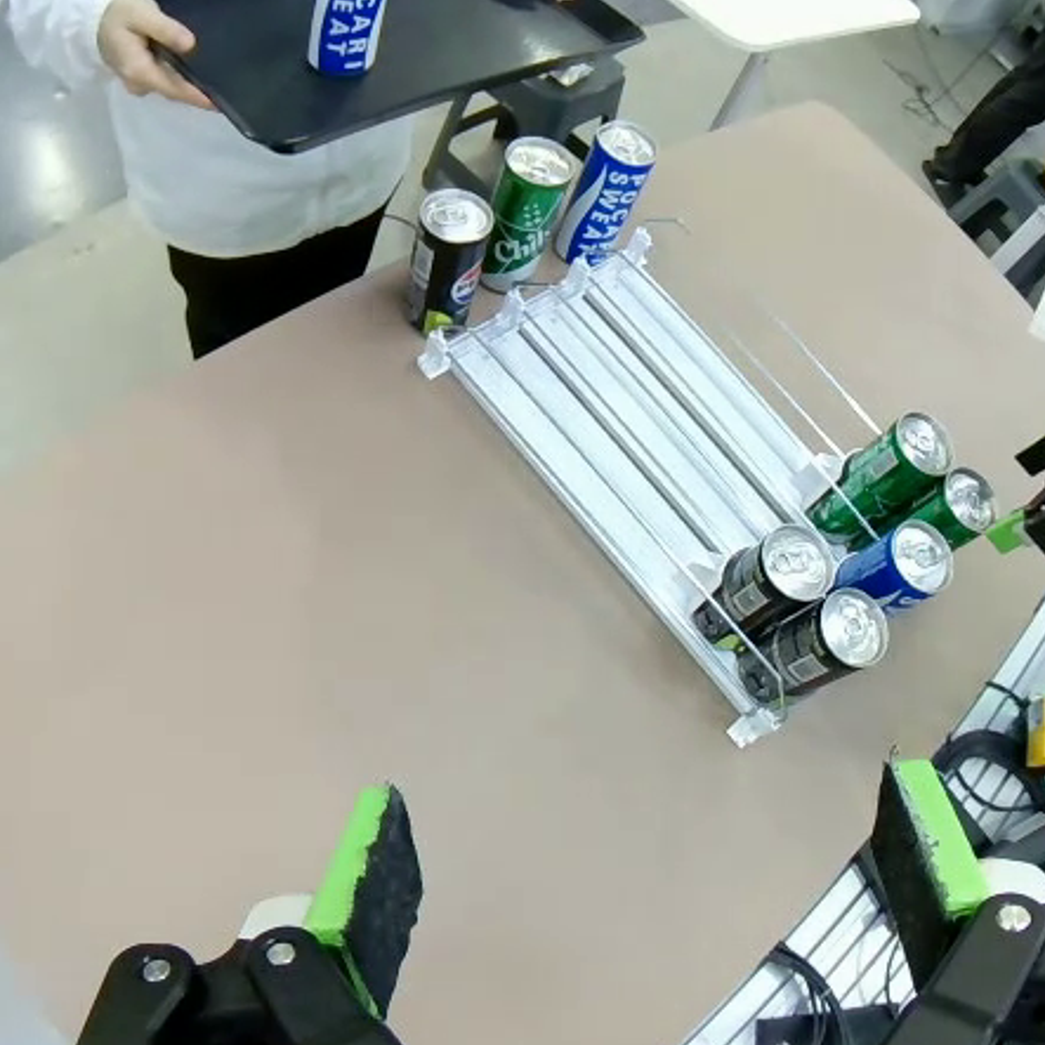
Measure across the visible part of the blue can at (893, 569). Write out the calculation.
Real span ≈ 4.9 cm
Endpoints: (875, 540), (914, 602)
Apparent span = √((914 − 875)² + (602 − 540)²) = 73 px
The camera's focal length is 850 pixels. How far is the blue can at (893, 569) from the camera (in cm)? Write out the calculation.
Depth = focal length × real span ÷ apparent span = 850 × 4.9 ÷ 73 = 57.1 cm
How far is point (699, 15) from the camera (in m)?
0.996
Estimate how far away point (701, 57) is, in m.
2.440
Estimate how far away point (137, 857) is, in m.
0.459
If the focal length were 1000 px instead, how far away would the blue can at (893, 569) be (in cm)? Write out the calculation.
Depth = focal length × real span ÷ apparent span = 1000 × 4.9 ÷ 73 = 67.1 cm
